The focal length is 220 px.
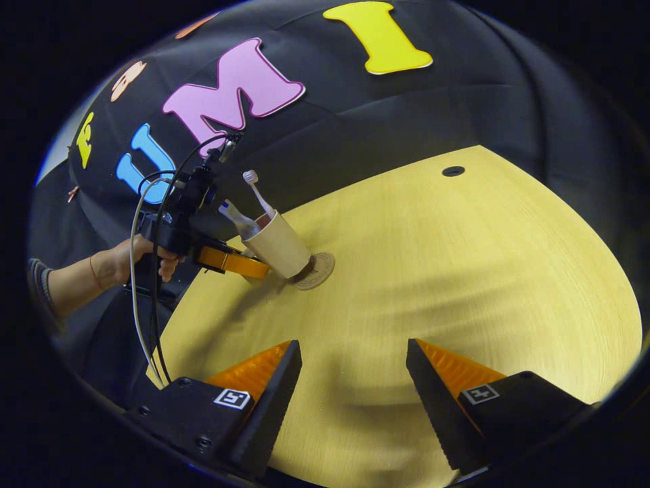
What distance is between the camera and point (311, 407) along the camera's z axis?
0.189 meters

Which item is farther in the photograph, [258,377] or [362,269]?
[362,269]

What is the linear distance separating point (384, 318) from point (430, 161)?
0.480 m

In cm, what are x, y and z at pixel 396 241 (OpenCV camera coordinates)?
(11.6, -0.5, 34.1)

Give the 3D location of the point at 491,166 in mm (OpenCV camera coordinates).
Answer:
(360, -200, 346)

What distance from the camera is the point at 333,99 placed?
417mm

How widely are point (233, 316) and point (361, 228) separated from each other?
1.146 ft

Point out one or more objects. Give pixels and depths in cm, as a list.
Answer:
- yellow wooden table (463, 285): 21.6 cm
- tilted cup (281, 244): 34.7 cm
- round cork coaster (319, 268): 39.6 cm

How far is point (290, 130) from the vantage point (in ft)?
1.610

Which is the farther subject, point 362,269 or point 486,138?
point 486,138

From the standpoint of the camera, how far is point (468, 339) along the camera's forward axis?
165 mm

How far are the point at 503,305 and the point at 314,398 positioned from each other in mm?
248

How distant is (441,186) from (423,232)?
0.151 meters

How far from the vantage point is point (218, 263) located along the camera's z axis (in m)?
0.318

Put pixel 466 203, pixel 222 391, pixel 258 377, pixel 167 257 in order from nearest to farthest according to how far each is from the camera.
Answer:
1. pixel 222 391
2. pixel 258 377
3. pixel 167 257
4. pixel 466 203

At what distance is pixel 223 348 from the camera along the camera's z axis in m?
0.359

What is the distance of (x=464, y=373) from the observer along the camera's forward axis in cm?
7.9

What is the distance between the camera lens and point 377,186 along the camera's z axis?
0.528m
